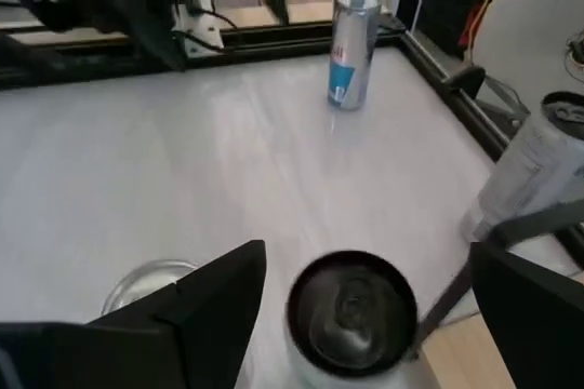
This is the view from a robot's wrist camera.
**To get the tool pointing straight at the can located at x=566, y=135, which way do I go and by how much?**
right: 14.5 centimeters, up: 1.2 centimeters

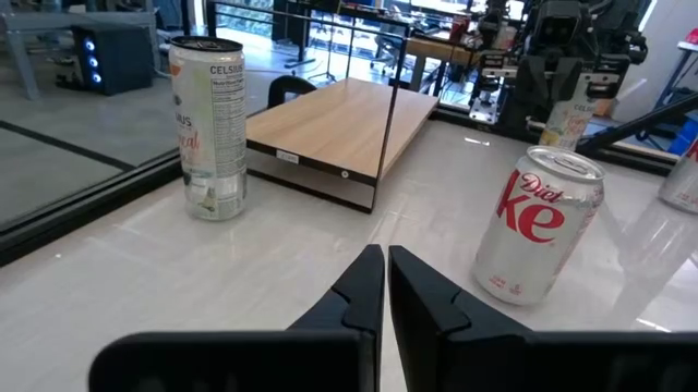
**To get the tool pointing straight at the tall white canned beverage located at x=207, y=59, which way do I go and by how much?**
left: 11.9 centimeters, up: 6.5 centimeters

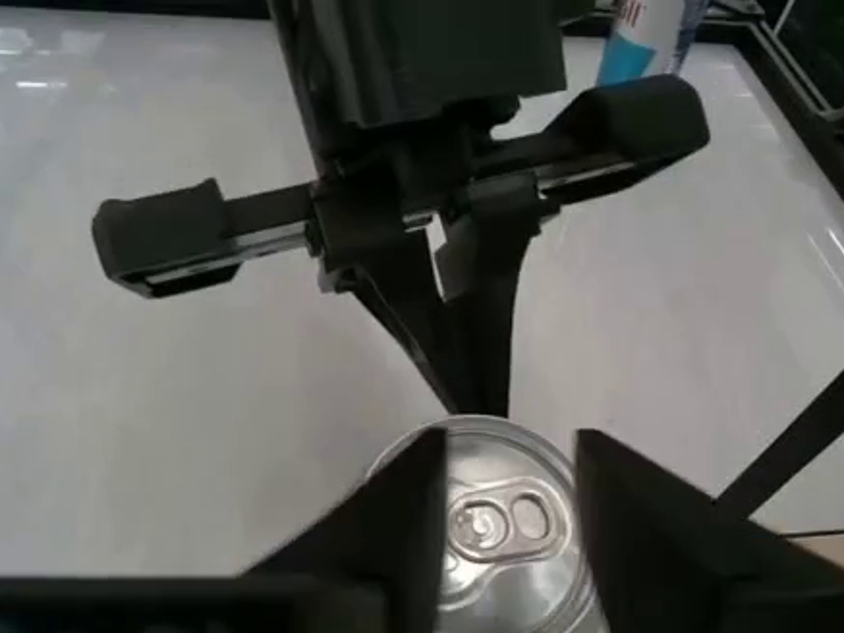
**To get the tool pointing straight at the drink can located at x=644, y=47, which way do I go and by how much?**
right: 10.6 centimeters, up: 9.6 centimeters

